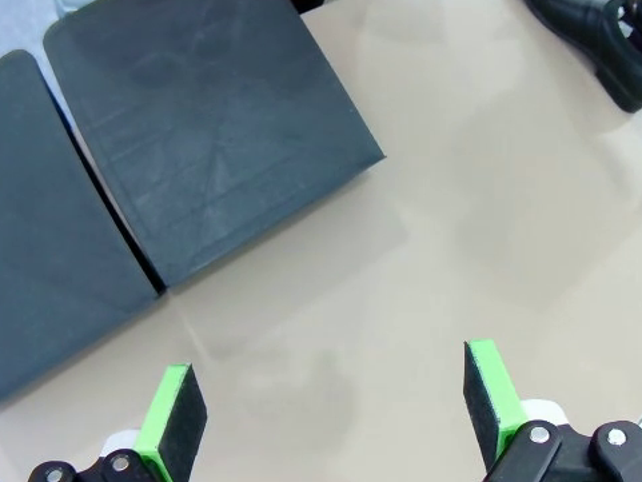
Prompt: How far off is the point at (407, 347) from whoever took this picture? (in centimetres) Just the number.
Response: 43.4

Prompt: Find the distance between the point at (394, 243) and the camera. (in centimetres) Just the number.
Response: 46.0

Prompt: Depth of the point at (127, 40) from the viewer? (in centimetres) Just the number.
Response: 36.4

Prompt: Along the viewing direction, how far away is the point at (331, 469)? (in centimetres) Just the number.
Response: 39.7

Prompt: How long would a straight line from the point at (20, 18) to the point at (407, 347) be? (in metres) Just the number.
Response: 1.901

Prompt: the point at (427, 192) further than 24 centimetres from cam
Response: yes

